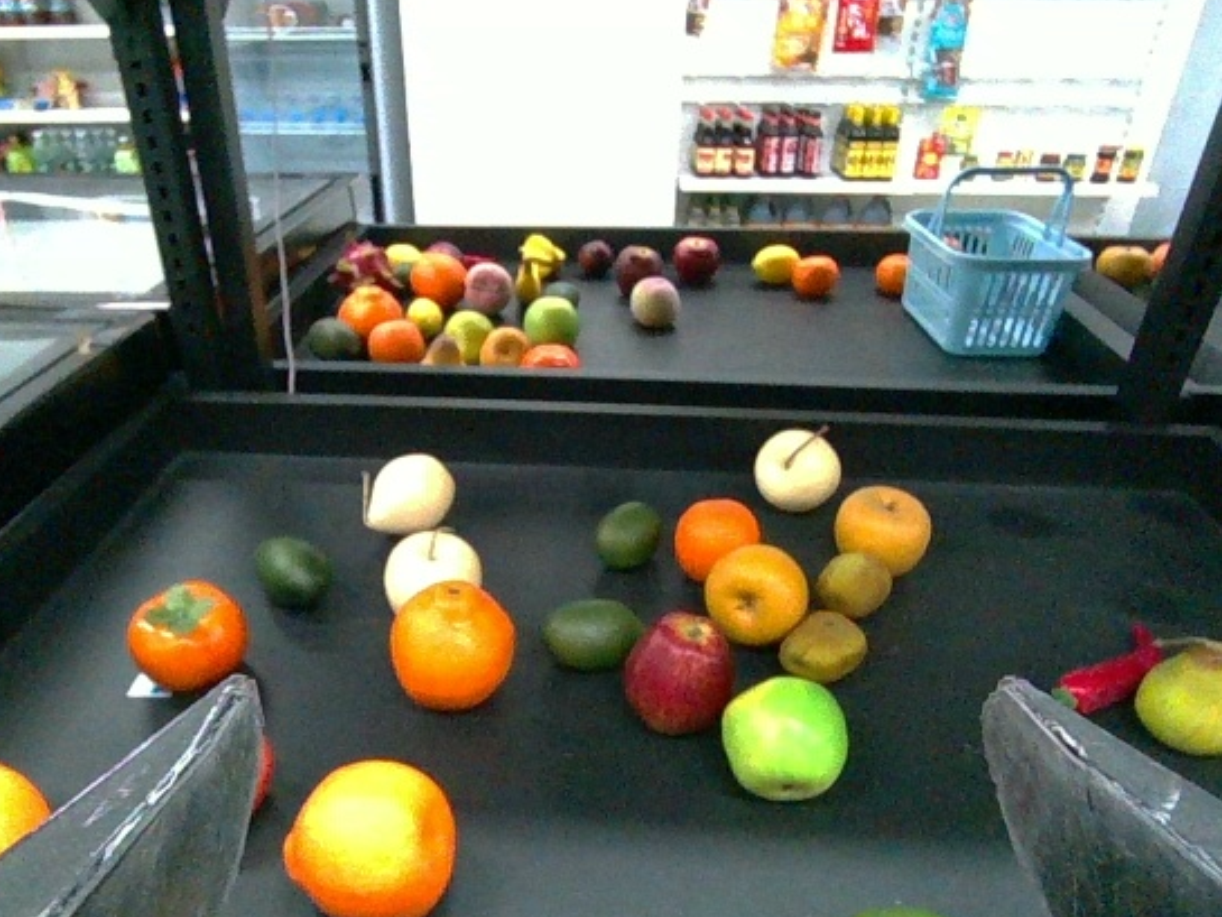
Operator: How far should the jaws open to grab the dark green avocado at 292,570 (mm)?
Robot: approximately 67 millimetres
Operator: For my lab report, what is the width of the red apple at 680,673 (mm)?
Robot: approximately 81 millimetres
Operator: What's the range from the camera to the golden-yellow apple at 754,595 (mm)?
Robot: approximately 738 millimetres
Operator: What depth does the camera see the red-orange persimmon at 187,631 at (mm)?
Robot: approximately 682 millimetres
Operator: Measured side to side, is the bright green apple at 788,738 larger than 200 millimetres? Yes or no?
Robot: no
